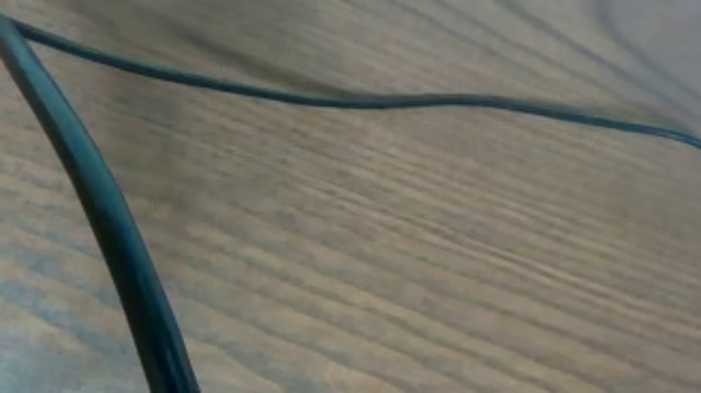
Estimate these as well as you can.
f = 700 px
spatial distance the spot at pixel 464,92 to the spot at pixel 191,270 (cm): 17
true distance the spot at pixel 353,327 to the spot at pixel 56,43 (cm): 19
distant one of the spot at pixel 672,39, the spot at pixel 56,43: spot at pixel 672,39
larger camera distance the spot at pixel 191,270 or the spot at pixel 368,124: spot at pixel 368,124
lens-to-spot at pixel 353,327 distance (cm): 33
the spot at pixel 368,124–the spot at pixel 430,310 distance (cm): 9
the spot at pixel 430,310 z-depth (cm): 35
